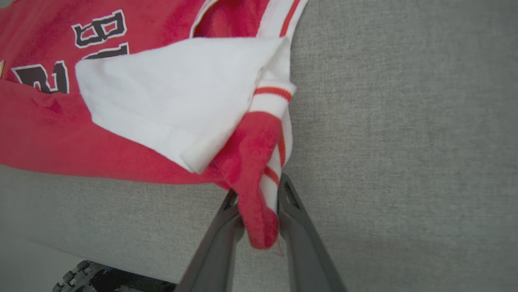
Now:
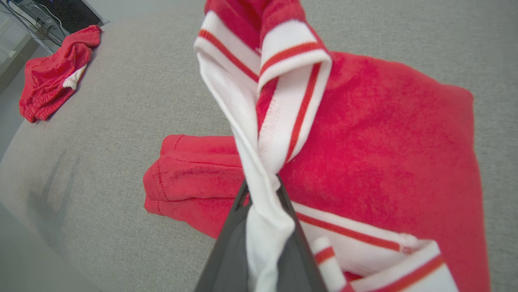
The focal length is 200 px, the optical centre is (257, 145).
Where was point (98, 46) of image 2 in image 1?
out of view
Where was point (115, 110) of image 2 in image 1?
out of view
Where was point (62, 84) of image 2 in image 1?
out of view
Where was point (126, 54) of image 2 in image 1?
out of view
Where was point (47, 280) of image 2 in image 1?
out of view
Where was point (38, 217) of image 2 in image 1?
out of view
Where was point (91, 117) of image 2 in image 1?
out of view
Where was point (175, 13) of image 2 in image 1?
out of view
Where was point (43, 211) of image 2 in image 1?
out of view
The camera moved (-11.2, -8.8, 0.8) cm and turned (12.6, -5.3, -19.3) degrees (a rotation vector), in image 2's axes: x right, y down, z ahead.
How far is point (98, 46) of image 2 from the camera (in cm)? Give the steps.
Match in image 1: out of view, so can't triangulate
Depth: about 42.6 cm
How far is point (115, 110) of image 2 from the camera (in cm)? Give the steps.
Match in image 1: out of view, so can't triangulate
Depth: about 28.3 cm
